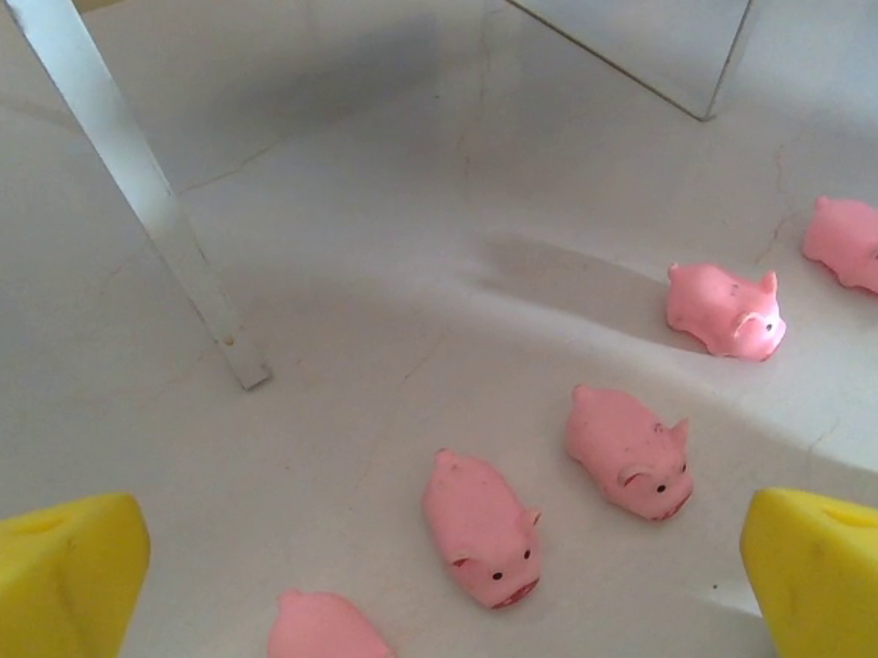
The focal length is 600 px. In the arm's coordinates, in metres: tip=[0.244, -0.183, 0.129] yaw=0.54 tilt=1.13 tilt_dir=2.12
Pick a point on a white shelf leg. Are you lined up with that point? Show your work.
White shelf leg: at (142, 178)
Spot straight below the gripper: (448, 651)
Offset right in the picture ≈ -0.081 m
Offset up in the picture ≈ 0.095 m
Picture right, in the arm's axes = (cos(yaw), sin(yaw)) = (cos(0.54), sin(0.54)) = (0.858, 0.514)
Picture up, in the arm's axes = (-sin(yaw), cos(yaw)) = (-0.514, 0.858)
Move = offset right × picture right + offset up × picture up = -0.081 × (0.858, 0.514) + 0.095 × (-0.514, 0.858) = (-0.118, 0.040) m
Target = tip + move = (0.244, -0.183) + (-0.118, 0.040) = (0.126, -0.143) m
Distance to move = √((-0.118)² + 0.040²) = 0.125 m
Lined up (within 0.02 m)? 0.125 ≥ 0.02, so no
